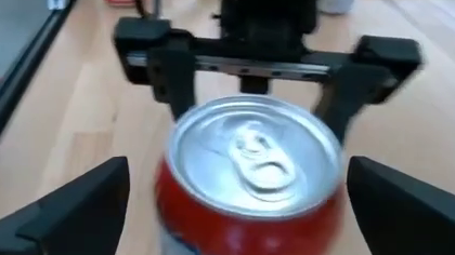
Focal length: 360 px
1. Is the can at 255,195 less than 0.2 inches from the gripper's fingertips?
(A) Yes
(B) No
B
